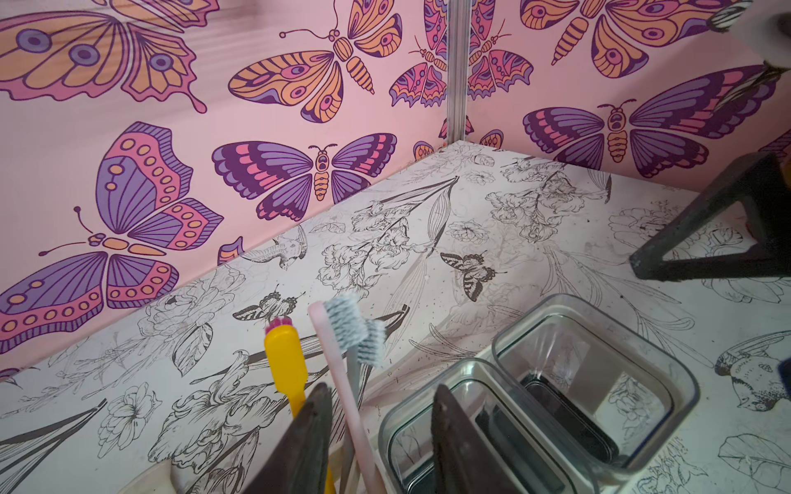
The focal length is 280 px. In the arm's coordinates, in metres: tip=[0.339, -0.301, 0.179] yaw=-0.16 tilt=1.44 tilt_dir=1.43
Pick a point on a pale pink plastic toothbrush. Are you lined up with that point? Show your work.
Pale pink plastic toothbrush: at (334, 364)
Spot straight below the gripper: (400, 470)
Error right in the image: about -0.018 m
Error up in the image: about 0.011 m
Image right, in the arm's axes = (cos(yaw), sin(yaw)) = (cos(-0.16), sin(-0.16)) = (0.987, -0.159)
Image up, in the arm's axes = (-sin(yaw), cos(yaw)) = (0.159, 0.987)
Move = error right * image right + error up * image up = -0.018 * (0.987, -0.159) + 0.011 * (0.159, 0.987) = (-0.016, 0.014) m
New position = tip + move = (0.339, -0.301) + (-0.016, 0.014) = (0.323, -0.287) m
Distance to move = sqrt((-0.016)^2 + 0.014^2) = 0.021 m
Lined up (within 0.02 m)? 0.021 >= 0.02, so no
